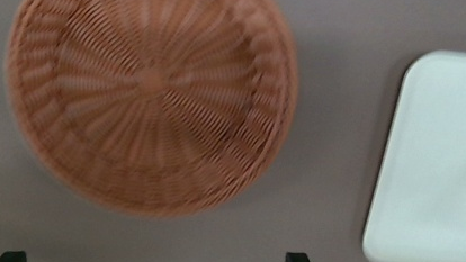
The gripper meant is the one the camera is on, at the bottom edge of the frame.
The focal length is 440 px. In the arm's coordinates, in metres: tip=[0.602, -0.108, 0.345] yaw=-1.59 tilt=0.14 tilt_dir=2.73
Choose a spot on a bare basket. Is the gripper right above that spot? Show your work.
Bare basket: at (150, 74)
Spot straight below the gripper: (196, 78)
Offset right in the image: about -0.050 m
Offset up in the image: about 0.004 m
Image right, in the arm's axes = (cos(yaw), sin(yaw)) = (cos(-1.59), sin(-1.59)) = (-0.019, -1.000)
Image up, in the arm's axes = (-sin(yaw), cos(yaw)) = (1.000, -0.019)
Move = offset right * image right + offset up * image up = -0.050 * (-0.019, -1.000) + 0.004 * (1.000, -0.019) = (0.005, 0.050) m
Target = tip + move = (0.602, -0.108) + (0.005, 0.050) = (0.607, -0.058) m
Length of the move = sqrt(0.005^2 + 0.050^2) = 0.050 m
Lined up (within 0.02 m)? 0.050 >= 0.02, so no
